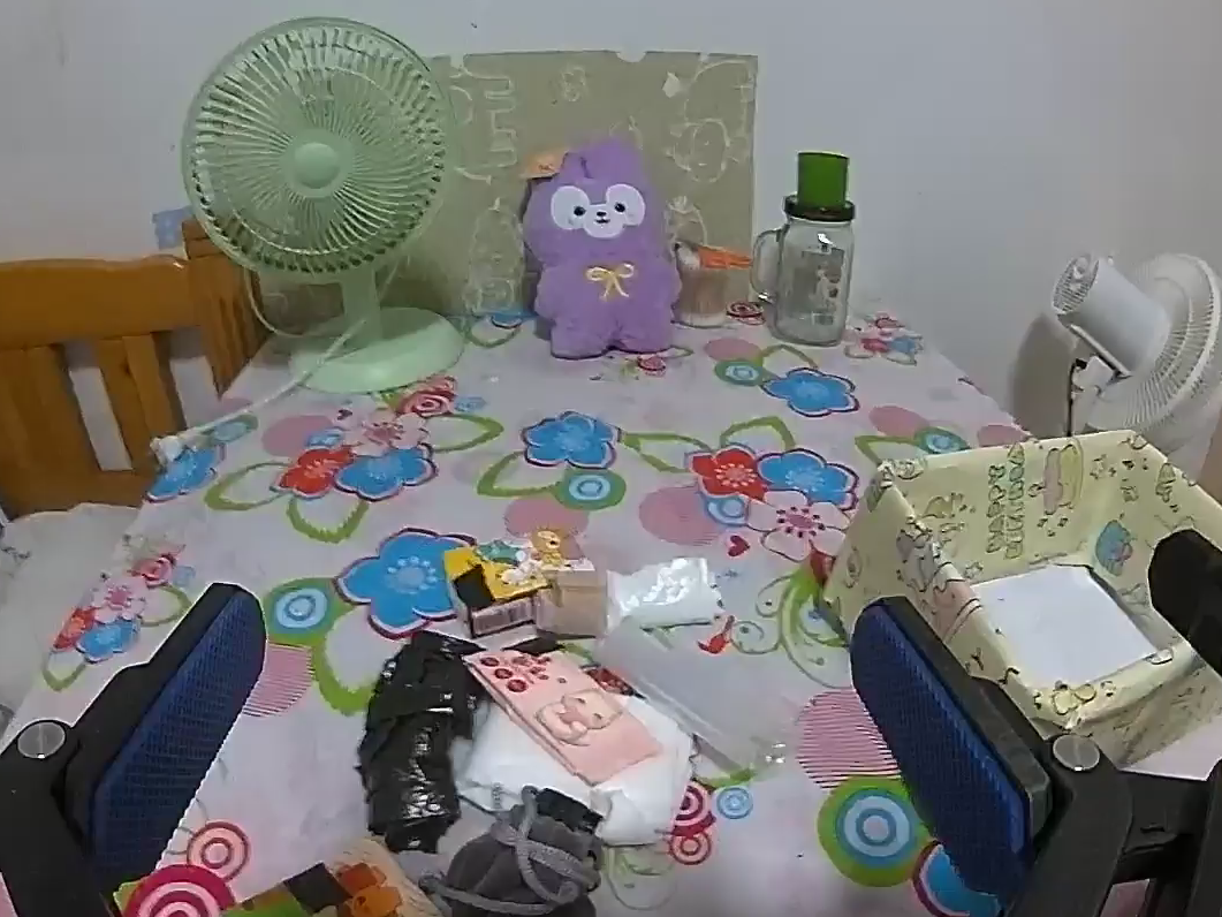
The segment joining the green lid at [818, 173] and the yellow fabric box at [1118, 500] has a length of 414 millimetres.
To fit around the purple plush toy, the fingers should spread 126 millimetres.
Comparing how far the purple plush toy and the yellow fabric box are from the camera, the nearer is the yellow fabric box.
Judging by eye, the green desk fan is 483 millimetres from the camera.
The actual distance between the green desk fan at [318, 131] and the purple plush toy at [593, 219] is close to 280 millimetres.
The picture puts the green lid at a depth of 620 millimetres.
